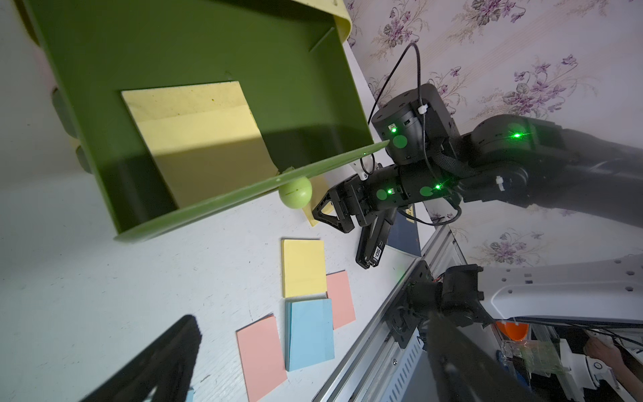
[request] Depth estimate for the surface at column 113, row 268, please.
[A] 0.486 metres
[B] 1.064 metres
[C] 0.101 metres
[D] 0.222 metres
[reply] D
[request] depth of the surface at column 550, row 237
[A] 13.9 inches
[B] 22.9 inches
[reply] B
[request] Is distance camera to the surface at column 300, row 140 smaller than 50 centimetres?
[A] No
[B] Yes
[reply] B
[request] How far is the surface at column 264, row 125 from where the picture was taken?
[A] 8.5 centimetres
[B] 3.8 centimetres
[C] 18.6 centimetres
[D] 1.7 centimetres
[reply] C
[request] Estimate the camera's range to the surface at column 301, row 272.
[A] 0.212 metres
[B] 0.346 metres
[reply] B
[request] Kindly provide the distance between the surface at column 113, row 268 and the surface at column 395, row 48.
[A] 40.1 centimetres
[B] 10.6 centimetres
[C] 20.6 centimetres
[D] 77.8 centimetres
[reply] D
